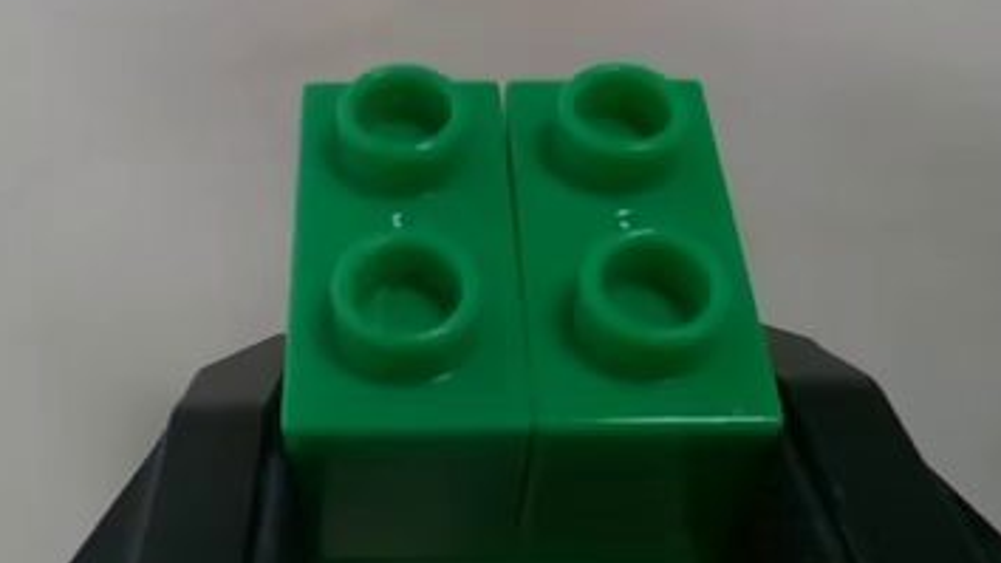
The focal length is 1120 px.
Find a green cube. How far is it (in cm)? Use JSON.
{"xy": [408, 391], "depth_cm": 7.3}
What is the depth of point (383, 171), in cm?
8.4
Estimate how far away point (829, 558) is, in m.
0.065
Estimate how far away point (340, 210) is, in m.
0.084
